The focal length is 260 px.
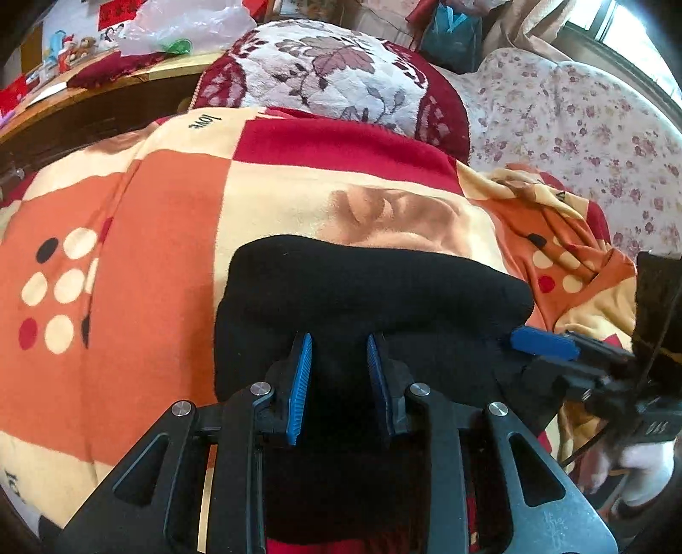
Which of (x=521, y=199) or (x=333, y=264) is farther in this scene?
(x=521, y=199)

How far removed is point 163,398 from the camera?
0.356 ft

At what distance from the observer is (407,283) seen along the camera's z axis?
0.414 feet

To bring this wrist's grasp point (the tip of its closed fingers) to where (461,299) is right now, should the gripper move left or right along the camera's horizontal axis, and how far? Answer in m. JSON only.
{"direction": "right", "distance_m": 0.068}

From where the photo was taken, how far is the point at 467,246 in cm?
26.3

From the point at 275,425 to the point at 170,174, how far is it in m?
0.21

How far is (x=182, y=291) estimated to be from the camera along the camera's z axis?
0.14 metres

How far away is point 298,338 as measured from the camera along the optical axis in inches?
4.40

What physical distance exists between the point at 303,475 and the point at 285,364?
0.06 meters

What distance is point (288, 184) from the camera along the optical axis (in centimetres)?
20.8

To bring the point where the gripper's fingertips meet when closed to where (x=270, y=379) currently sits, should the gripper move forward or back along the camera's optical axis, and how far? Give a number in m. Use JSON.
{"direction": "back", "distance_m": 0.044}

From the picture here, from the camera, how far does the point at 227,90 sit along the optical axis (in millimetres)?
299

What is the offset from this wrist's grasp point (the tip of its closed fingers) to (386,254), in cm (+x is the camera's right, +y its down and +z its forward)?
(2.5, -4.7, 0.1)

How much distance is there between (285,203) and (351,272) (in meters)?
0.11

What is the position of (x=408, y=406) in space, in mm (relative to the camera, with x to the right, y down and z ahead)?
(22, 40, 74)

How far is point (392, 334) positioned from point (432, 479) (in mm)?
83

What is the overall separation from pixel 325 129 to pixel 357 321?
237 mm

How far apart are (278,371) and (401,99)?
46.1 centimetres

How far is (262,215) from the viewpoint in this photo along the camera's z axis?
0.618ft

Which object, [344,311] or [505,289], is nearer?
[344,311]

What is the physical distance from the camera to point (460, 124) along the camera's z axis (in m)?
0.41

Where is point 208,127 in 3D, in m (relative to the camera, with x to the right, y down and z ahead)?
(-0.140, -0.164, 0.225)

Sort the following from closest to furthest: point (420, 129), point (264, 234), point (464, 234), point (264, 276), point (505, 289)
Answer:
point (264, 276) < point (505, 289) < point (264, 234) < point (464, 234) < point (420, 129)

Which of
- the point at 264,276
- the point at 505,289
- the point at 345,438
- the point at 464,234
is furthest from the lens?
the point at 464,234

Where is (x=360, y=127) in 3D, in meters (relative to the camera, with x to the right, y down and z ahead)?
(0.028, -0.183, 0.279)

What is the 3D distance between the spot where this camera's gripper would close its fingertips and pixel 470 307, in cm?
7.8
